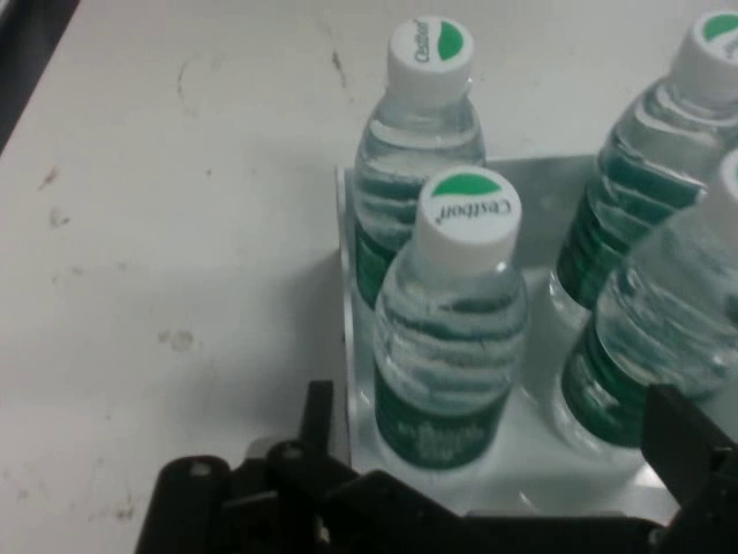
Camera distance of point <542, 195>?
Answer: 40.7 centimeters.
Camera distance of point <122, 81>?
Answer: 52.8 centimeters.
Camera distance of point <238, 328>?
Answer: 41.1 centimeters.
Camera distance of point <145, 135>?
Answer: 49.7 centimeters.
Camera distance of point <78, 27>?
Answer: 56.3 centimeters.
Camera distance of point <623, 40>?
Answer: 55.6 centimeters.
